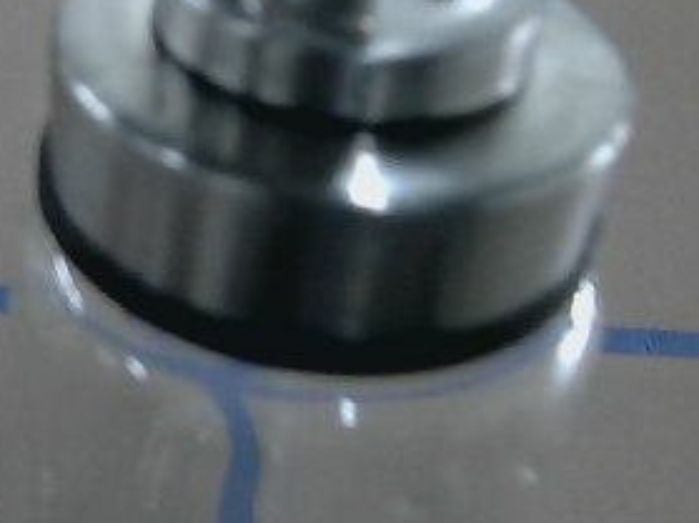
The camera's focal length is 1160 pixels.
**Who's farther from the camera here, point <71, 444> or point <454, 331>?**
Point <71, 444>.

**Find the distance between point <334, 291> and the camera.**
5.7 inches.

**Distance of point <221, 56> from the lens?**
5.7 inches.

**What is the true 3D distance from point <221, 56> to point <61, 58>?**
1.1 inches.

